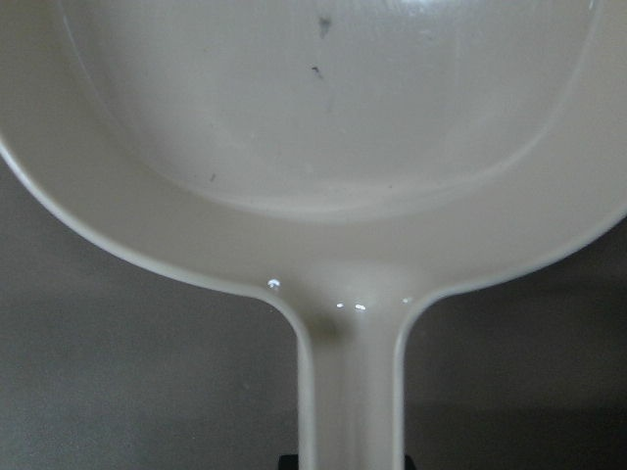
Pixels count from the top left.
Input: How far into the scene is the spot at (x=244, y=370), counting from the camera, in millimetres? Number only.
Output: 222
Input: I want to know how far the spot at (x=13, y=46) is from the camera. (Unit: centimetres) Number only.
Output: 15.4
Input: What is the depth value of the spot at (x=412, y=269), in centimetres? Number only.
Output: 16.8
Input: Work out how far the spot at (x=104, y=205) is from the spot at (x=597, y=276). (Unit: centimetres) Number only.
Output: 21.5
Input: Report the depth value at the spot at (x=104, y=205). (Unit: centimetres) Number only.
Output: 16.0
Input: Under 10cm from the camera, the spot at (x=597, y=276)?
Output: no
